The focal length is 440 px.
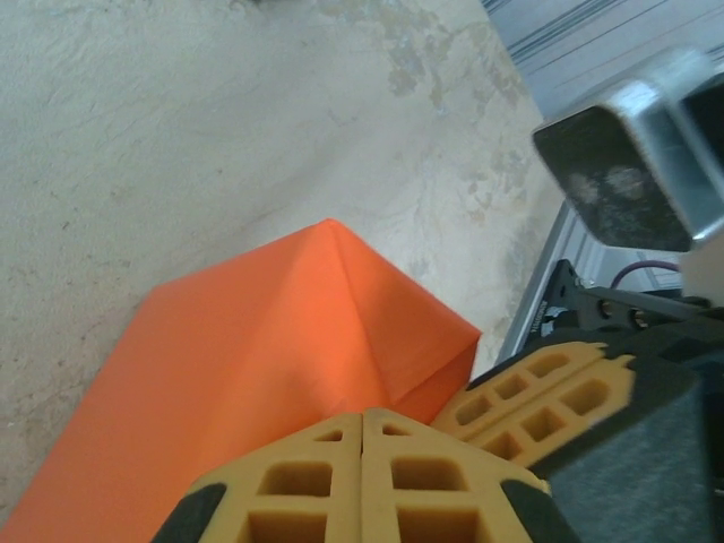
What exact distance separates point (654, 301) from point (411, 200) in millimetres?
244

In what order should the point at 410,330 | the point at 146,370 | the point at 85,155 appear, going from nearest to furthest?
the point at 410,330 → the point at 146,370 → the point at 85,155

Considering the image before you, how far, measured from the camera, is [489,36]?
489 millimetres

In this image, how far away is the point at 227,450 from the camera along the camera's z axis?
0.287 ft

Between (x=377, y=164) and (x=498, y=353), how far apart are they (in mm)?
204

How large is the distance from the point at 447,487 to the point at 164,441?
0.067m

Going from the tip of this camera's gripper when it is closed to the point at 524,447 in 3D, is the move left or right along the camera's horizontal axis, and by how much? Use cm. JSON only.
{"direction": "right", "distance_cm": 3.5}

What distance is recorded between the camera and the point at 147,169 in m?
0.232

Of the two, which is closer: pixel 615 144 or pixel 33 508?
pixel 615 144

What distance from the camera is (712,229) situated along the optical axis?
0.314 feet

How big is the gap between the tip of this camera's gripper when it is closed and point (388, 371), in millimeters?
23

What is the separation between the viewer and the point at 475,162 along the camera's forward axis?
0.430 meters

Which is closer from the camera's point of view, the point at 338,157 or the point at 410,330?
the point at 410,330

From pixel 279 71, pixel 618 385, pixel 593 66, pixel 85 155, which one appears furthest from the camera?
pixel 593 66

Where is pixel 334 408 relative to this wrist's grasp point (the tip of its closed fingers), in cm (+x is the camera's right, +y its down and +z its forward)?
(-0.6, -0.2, 0.7)

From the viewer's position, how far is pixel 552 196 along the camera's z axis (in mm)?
524

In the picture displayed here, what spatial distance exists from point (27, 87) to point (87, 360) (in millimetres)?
130

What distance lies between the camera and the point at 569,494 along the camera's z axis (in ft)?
0.270

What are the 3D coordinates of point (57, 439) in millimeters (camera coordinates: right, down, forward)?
(-127, 72, 184)

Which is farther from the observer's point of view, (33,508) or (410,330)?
(33,508)

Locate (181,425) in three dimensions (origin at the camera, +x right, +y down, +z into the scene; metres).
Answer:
(-0.040, 0.036, 0.100)

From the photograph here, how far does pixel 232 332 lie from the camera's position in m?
0.109

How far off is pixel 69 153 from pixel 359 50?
0.759ft

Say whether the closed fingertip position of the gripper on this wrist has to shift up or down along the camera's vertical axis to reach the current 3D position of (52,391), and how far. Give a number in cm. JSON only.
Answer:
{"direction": "down", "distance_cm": 2.0}

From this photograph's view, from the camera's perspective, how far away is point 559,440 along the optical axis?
0.090m

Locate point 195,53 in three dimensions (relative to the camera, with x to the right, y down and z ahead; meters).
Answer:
(-0.097, -0.128, 0.260)

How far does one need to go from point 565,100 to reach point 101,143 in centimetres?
57.6
